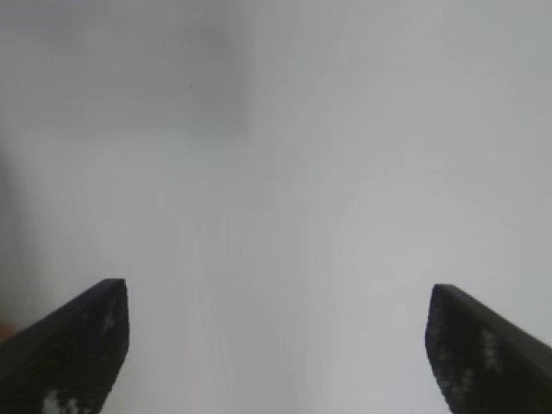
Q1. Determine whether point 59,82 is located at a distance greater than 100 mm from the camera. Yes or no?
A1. Yes

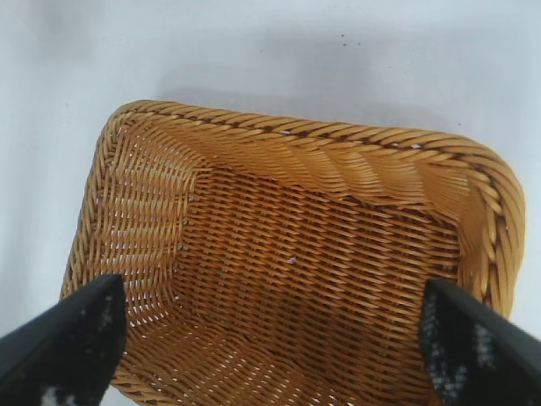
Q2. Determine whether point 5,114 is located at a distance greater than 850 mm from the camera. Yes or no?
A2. No

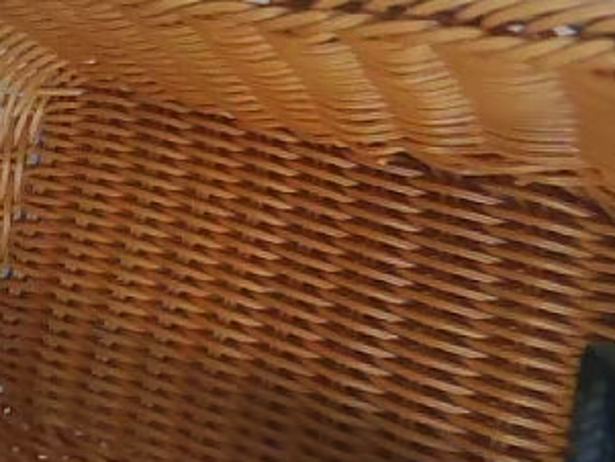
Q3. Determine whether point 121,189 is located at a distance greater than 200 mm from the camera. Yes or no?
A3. Yes

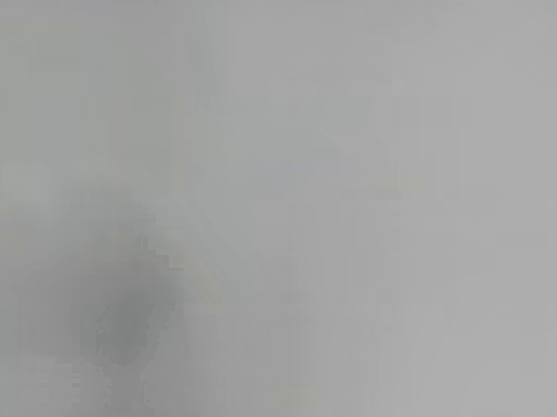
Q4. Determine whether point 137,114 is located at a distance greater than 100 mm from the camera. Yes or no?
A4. Yes

